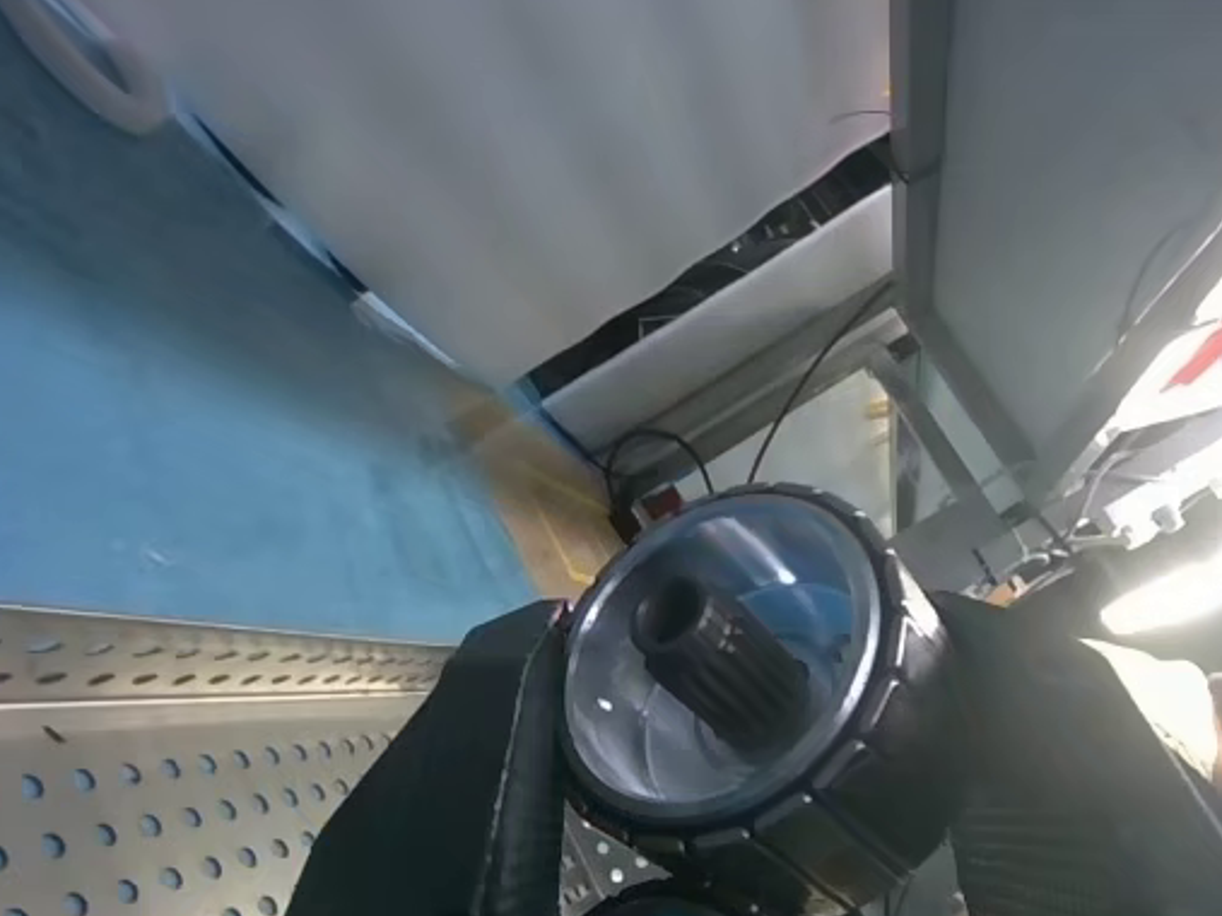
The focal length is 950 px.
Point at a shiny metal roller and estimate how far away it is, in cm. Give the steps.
Pixel: (738, 680)
Endpoints: (760, 488), (760, 902)
Span in the image = 902 − 488 = 414 px
Actual span ≈ 3.8 cm
Distance from the camera = focal length × actual span ÷ span in the image = 950 × 3.8 ÷ 414 = 8.7 cm
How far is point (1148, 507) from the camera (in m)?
1.037
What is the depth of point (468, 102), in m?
0.562
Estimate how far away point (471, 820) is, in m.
0.064
